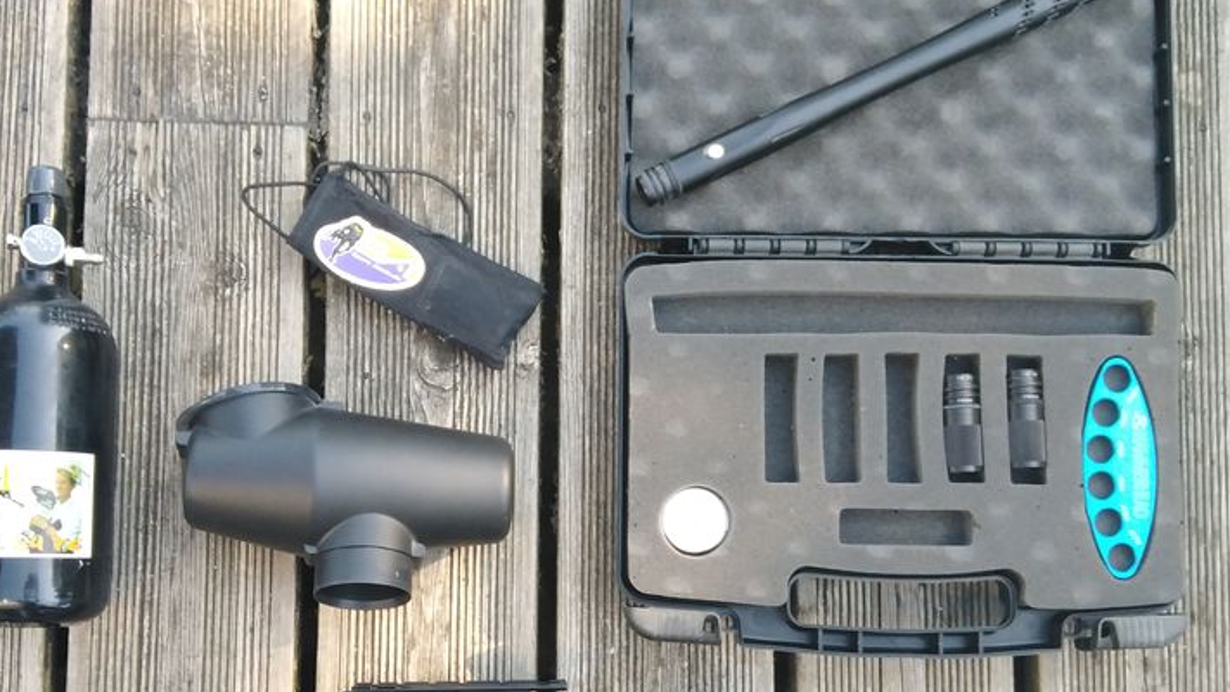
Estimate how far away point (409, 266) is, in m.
0.82
